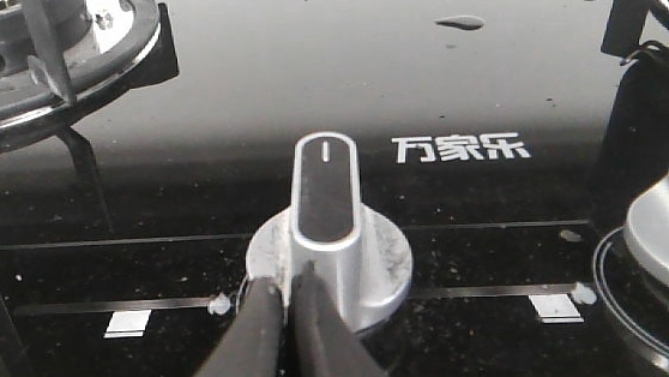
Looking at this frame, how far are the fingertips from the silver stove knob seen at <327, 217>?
It measures 24 millimetres.
